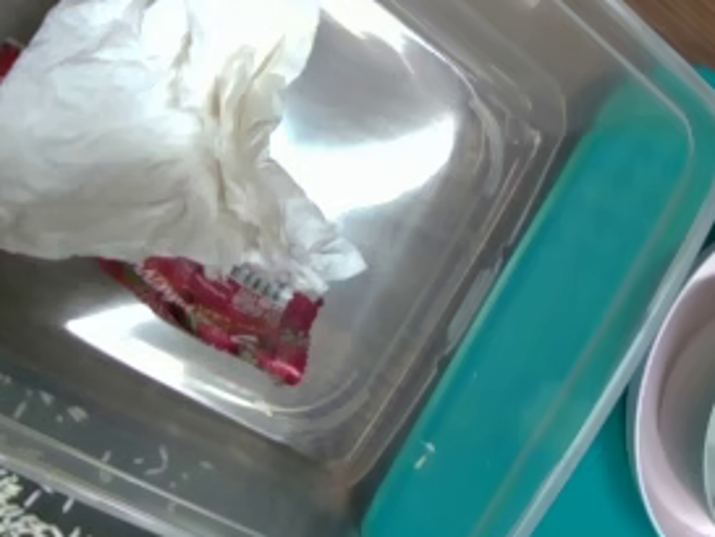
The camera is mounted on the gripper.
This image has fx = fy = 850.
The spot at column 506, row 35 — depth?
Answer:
31.2 cm
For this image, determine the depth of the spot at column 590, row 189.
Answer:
33.1 cm
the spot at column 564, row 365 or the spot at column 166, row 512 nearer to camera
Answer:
the spot at column 166, row 512
